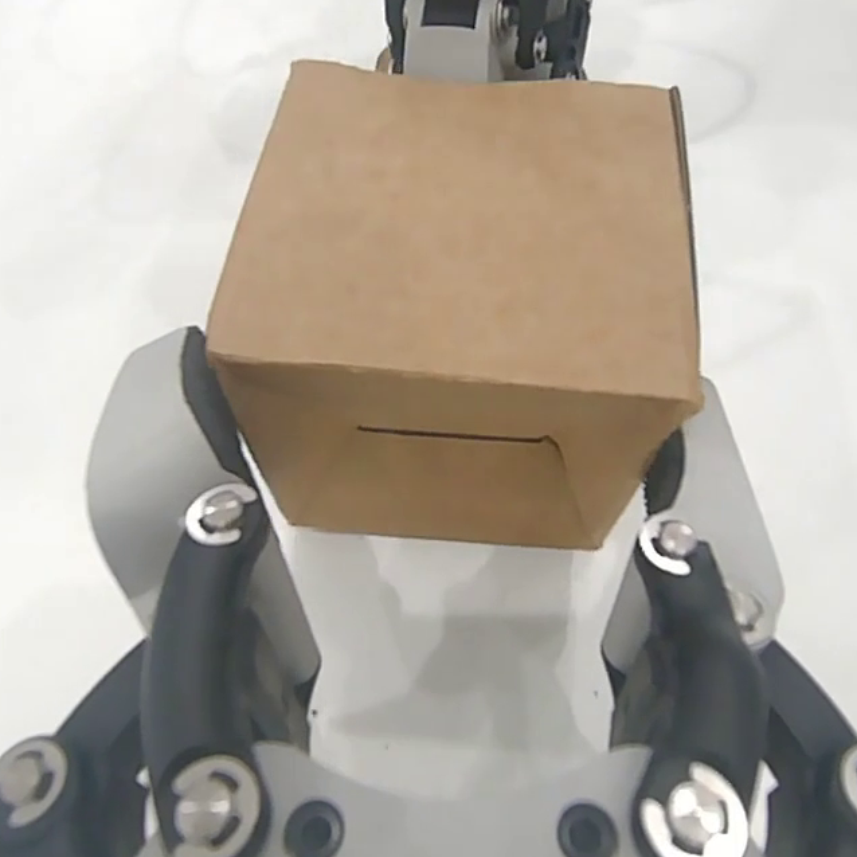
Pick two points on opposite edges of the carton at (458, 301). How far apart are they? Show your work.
Actual size ≈ 7.6 cm
Endpoints: (219, 281), (698, 323)
Size in the image = sqrt((698 - 219)^2 + (323 - 281)^2) = 481 px
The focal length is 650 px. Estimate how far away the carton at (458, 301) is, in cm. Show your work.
Distance = focal length * actual size / size in the image = 650 * 7.6 / 481 = 10.3 cm
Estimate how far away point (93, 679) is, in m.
0.151
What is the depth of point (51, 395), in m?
0.193
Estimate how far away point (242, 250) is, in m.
0.105
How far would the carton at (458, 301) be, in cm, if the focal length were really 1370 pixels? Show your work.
Distance = focal length * actual size / size in the image = 1370 * 7.6 / 481 = 21.6 cm
